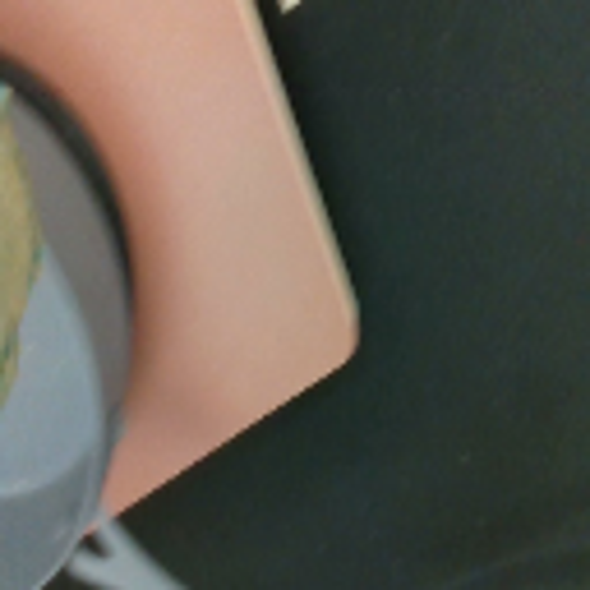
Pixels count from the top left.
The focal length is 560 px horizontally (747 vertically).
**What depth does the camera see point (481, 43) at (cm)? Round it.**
20 centimeters

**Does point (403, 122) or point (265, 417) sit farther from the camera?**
point (265, 417)

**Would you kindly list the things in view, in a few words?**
Pinkish flat board, rounded grey object, yellowish-green item, background surface

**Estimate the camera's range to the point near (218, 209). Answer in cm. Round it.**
20 centimeters

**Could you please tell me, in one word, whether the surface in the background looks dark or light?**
Dark

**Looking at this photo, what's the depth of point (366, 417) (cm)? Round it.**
24 centimeters

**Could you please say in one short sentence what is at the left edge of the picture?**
It is a rounded grey object with a dark rim, partly out of view.

